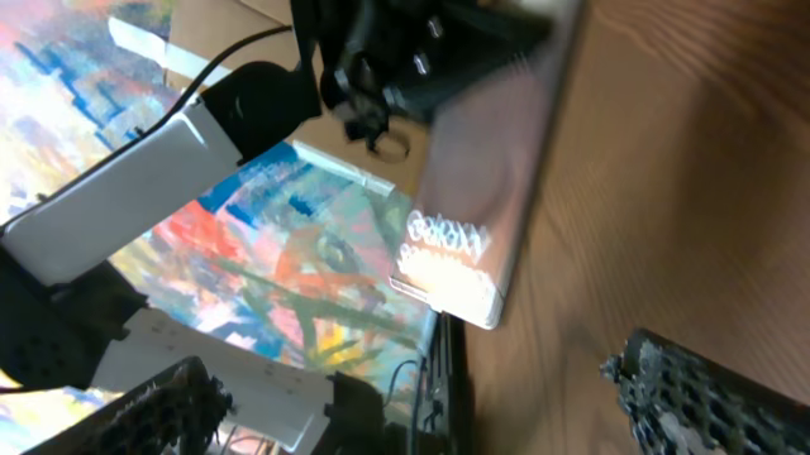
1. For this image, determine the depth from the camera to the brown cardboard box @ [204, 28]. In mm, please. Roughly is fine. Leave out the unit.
755
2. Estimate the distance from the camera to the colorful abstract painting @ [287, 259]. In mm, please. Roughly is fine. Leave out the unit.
1097
